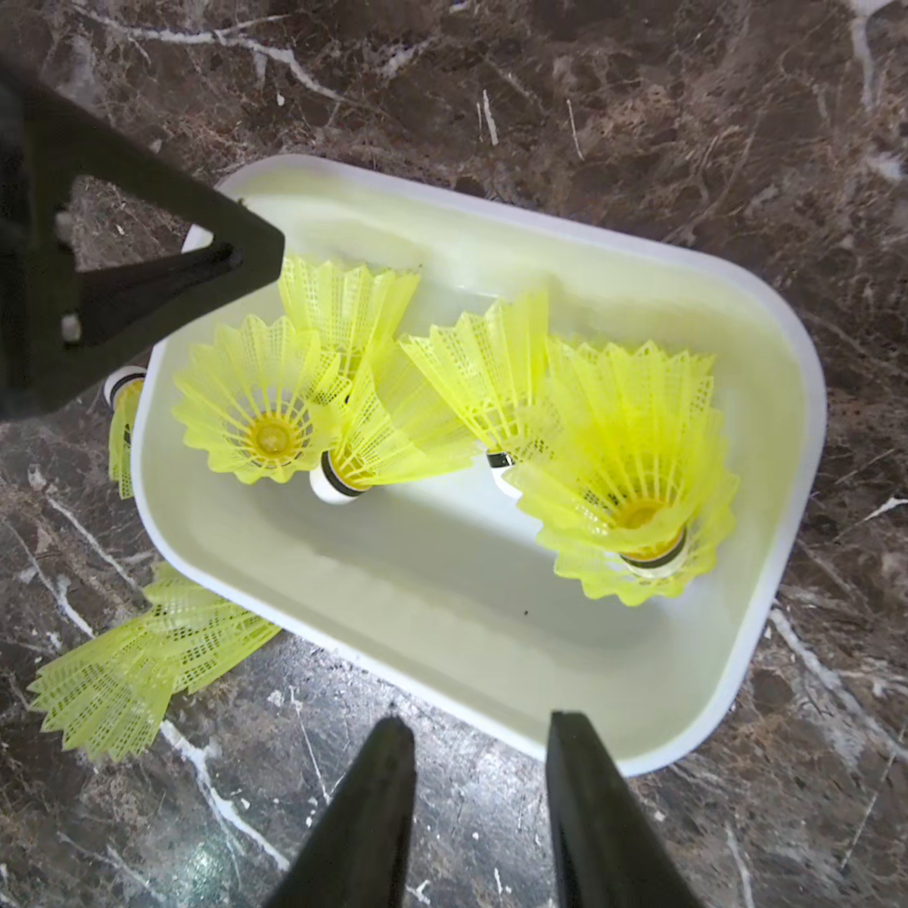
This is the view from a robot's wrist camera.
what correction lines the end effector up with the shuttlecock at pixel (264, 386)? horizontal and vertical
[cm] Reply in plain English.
Roughly 9.6 cm left and 1.2 cm up.
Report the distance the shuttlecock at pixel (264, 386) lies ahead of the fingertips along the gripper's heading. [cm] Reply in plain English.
14.7 cm from the fingertips.
